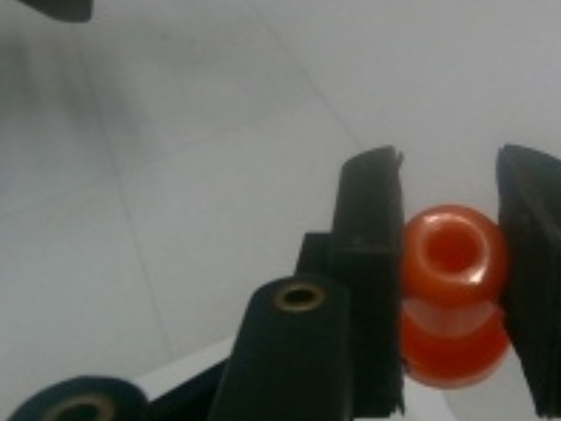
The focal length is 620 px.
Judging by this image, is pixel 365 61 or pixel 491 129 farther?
pixel 365 61

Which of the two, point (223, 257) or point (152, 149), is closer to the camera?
point (223, 257)

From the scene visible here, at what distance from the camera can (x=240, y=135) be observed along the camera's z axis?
0.890 feet

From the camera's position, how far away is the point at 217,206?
0.245 metres

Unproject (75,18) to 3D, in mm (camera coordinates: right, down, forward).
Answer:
(-72, -69, 233)

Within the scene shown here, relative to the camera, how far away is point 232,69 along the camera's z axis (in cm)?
30.7

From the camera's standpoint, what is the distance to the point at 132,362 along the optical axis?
0.206 meters

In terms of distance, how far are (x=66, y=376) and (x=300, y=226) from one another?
0.285 ft

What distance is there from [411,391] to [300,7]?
22.8 cm

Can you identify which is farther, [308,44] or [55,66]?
[55,66]

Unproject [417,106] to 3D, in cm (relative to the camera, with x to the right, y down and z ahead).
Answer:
(5.9, -4.4, 25.8)

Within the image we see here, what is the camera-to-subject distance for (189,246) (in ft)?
0.770

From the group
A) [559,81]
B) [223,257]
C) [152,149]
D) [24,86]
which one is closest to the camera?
[223,257]

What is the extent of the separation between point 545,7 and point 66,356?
258 millimetres

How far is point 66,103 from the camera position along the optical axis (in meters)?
0.316

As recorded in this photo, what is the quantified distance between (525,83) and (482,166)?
2.17 inches

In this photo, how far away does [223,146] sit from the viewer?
0.882 ft

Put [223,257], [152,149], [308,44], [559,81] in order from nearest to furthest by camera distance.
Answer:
[223,257], [559,81], [152,149], [308,44]

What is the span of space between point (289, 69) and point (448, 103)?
0.082 m

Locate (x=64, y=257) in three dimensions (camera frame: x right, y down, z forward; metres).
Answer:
(-0.077, 0.016, 0.245)

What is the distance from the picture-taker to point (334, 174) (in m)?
0.242

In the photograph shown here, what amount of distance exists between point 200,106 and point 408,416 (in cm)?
17.4

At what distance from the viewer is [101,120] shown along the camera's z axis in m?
0.300
